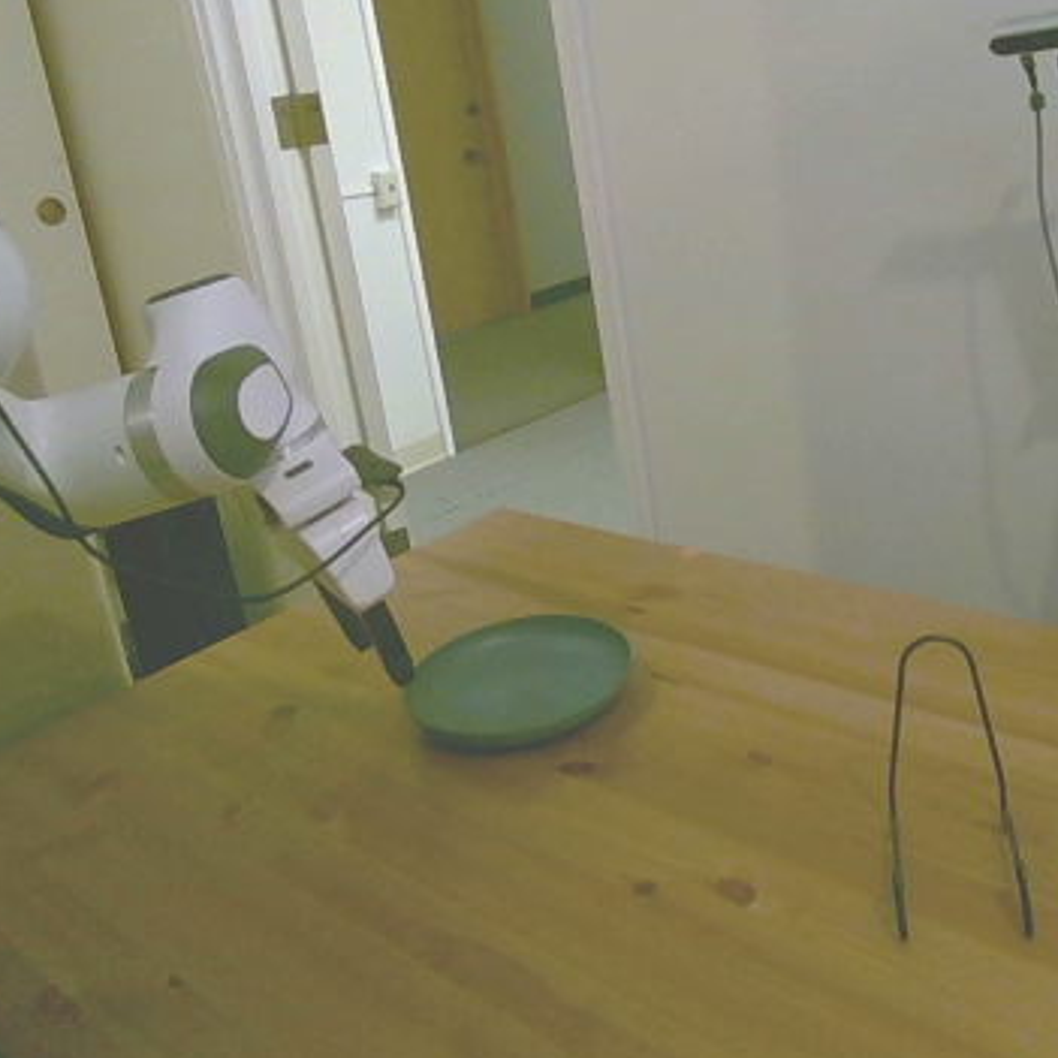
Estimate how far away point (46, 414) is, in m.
0.780
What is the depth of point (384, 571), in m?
0.867
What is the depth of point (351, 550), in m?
0.853
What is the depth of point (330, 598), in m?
0.993
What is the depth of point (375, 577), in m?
0.863
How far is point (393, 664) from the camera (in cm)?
93.6
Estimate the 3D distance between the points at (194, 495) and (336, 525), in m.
0.104
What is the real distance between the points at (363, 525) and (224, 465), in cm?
12.3
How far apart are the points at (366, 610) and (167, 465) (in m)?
0.209
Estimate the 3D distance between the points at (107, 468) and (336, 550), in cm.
16.4
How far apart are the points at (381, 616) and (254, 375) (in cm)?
22.7
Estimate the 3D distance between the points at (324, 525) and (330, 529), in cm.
0.5
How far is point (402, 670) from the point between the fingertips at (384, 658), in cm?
4.8
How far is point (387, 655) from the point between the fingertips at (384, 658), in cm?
5.9
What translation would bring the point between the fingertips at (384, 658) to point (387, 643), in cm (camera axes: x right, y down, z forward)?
1.7, -2.6, -5.8
